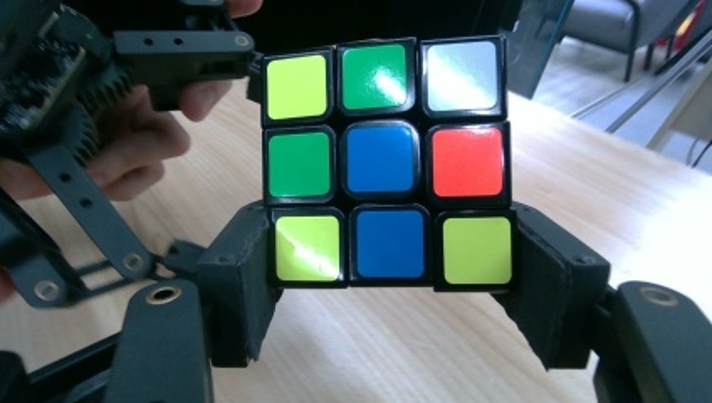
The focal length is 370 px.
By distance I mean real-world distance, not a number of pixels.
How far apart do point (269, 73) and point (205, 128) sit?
0.953 ft

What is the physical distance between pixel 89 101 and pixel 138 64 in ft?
0.070

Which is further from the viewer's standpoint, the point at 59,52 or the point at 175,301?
the point at 59,52

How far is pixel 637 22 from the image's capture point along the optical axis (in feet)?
7.934

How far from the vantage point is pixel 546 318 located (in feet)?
0.240

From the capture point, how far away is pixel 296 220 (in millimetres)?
87

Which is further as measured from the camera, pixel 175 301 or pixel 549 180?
pixel 549 180

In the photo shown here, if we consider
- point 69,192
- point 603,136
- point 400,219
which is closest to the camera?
point 400,219

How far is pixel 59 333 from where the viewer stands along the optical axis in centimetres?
18.4

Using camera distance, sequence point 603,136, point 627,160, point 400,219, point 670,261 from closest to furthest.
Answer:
1. point 400,219
2. point 670,261
3. point 627,160
4. point 603,136

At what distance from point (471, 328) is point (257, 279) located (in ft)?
0.551

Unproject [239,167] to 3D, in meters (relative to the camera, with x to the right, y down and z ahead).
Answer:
(-0.097, -0.029, 0.307)

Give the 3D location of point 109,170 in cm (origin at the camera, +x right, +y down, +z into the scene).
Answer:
(-11.0, -1.4, 16.3)

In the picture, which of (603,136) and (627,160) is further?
(603,136)

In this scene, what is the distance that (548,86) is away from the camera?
2.401 metres

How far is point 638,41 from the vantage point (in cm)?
255.3

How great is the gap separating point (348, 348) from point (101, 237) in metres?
0.129

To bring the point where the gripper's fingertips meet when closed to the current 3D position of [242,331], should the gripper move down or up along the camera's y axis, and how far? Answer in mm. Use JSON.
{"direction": "down", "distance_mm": 19}

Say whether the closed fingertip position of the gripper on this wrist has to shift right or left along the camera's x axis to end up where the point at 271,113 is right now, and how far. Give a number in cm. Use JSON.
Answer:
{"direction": "left", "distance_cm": 2.9}

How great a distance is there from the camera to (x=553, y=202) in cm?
31.3

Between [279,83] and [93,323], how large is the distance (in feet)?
0.595

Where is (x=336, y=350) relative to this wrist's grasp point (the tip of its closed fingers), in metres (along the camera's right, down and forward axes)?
(-0.018, 0.072, 0.080)

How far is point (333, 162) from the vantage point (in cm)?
8.7

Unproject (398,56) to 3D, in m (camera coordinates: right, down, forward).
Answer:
(0.010, -0.034, 0.085)

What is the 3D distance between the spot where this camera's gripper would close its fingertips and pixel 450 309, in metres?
0.130

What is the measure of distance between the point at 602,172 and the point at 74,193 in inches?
16.33

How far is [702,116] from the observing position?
1.181 meters
